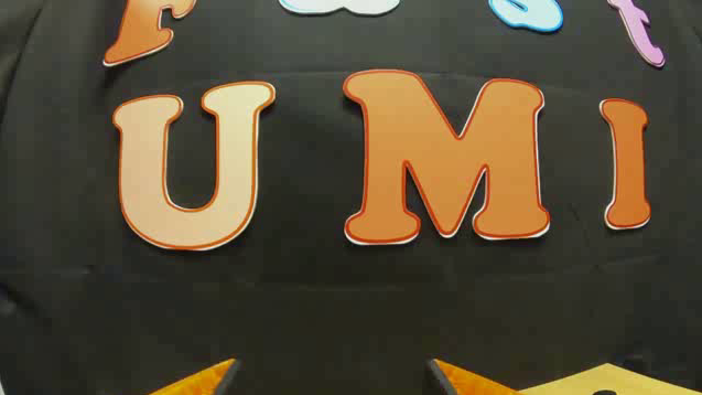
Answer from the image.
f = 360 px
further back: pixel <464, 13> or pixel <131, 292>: pixel <464, 13>
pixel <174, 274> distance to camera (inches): 23.9
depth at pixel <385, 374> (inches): 24.0
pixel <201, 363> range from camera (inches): 23.5
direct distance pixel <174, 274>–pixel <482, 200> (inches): 24.3
